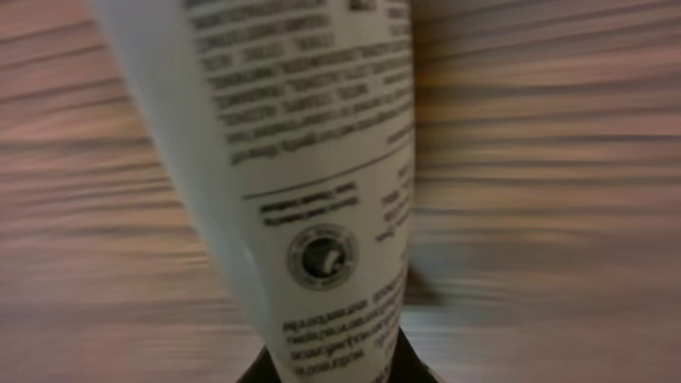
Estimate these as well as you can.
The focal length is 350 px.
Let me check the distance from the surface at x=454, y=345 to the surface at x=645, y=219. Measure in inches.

2.9 inches.

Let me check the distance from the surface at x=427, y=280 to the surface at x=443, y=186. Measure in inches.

1.4 inches.

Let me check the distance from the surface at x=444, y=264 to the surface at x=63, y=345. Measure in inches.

6.1 inches.

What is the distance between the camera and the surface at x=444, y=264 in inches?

4.4 inches.

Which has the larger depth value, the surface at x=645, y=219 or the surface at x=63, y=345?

The surface at x=63, y=345.

